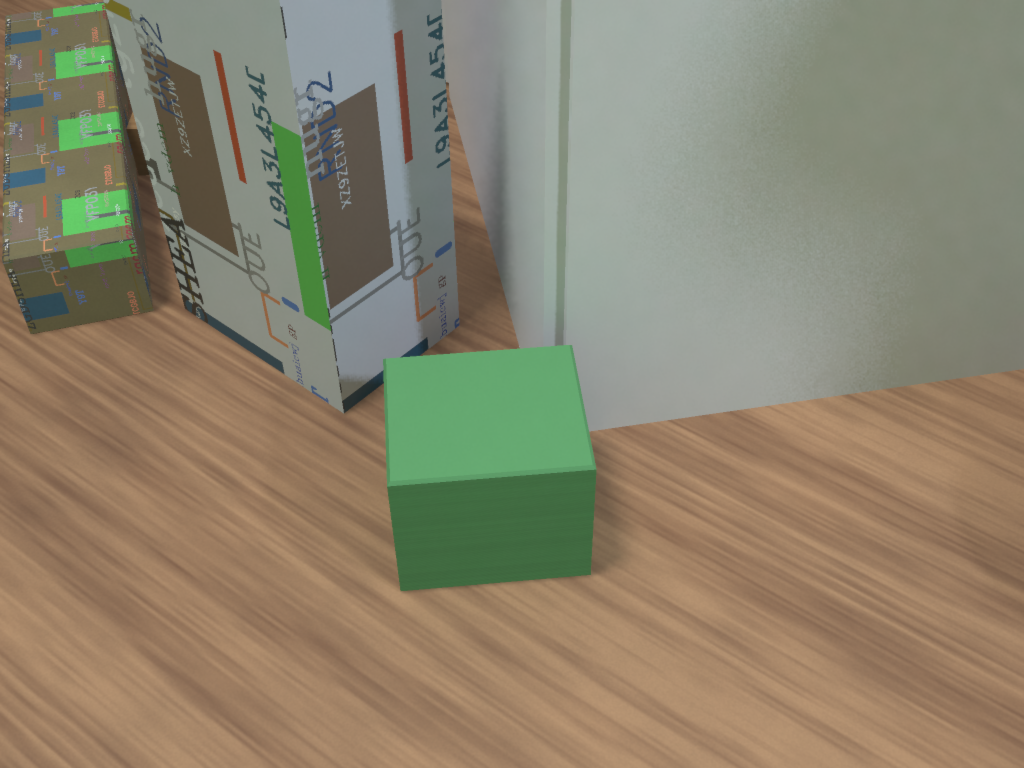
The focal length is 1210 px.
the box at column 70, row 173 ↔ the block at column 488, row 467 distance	23.5 cm
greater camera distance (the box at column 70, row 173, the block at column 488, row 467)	The box
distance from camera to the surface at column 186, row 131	39.0 cm
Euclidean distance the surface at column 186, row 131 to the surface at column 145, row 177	15.4 cm
